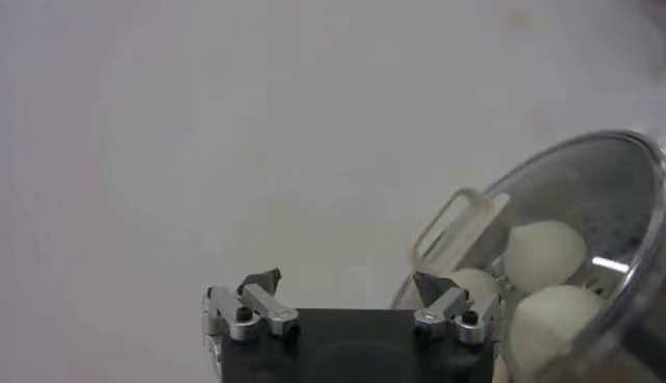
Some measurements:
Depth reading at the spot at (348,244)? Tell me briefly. Roughly 24.2 inches from the viewpoint.
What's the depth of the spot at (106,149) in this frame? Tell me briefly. Roughly 23.8 inches.
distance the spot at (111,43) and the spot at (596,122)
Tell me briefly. ~36.9 inches
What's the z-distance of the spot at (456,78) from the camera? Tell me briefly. 25.8 inches or so.
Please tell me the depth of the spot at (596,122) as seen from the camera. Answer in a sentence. Its depth is about 26.5 inches.
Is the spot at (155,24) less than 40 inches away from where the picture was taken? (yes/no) Yes
